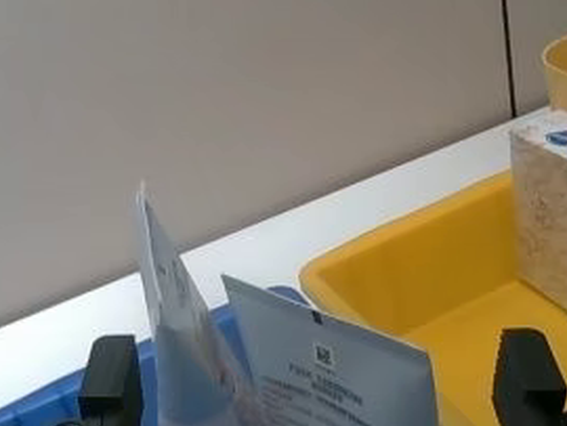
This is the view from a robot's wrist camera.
Subtracting the depth of the pale blue tube seen at 171,353 from that of point 80,202 gives 28.2 cm.
Subtracting the depth of point 337,422 from that of point 366,116 gives 40.5 cm.
Looking through the camera, point 70,154 is about 53.8 cm away.
From the viewpoint of this photo, point 40,332 is 53.5 cm away.
From the viewpoint of this photo, point 38,215 is 54.3 cm away.
